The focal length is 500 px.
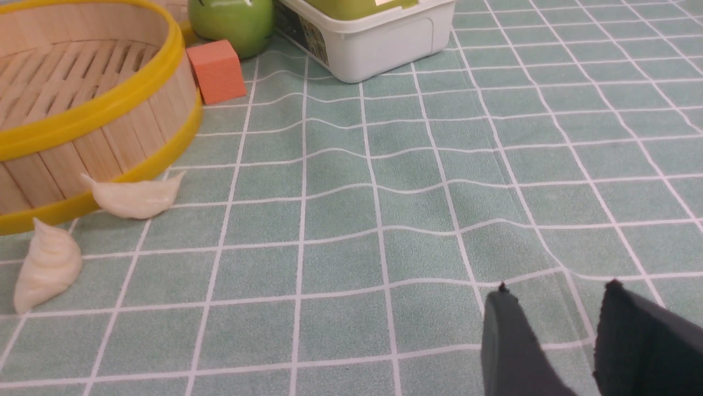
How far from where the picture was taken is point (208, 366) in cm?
23.9

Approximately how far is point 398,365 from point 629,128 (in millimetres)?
257

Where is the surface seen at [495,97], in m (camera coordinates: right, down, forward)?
(0.108, -0.089, 0.404)

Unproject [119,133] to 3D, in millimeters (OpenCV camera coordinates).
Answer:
(-151, -46, 313)

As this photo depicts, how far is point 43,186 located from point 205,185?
3.68 inches

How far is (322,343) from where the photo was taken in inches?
9.62

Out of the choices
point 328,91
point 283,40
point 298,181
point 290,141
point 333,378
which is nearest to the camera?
point 333,378

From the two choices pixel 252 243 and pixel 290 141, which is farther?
pixel 290 141

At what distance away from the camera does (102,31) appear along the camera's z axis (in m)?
0.440

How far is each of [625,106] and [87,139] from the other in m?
0.379

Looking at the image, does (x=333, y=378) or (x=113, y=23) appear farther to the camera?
(x=113, y=23)

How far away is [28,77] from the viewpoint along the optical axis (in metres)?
0.406

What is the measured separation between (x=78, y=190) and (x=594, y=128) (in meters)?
0.354

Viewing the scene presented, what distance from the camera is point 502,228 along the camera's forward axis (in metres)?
0.292

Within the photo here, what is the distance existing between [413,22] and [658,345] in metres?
0.373

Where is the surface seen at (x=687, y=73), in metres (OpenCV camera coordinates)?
(0.273, -0.112, 0.420)

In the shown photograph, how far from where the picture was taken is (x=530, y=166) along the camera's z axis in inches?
13.28

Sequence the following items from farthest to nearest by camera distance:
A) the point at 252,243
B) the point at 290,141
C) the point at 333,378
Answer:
the point at 290,141 → the point at 252,243 → the point at 333,378

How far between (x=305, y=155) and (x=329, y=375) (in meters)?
0.170

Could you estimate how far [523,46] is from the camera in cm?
46.8

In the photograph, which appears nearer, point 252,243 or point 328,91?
point 252,243

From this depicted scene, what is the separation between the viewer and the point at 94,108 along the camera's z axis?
295 millimetres

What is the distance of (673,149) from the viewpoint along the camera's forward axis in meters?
0.344
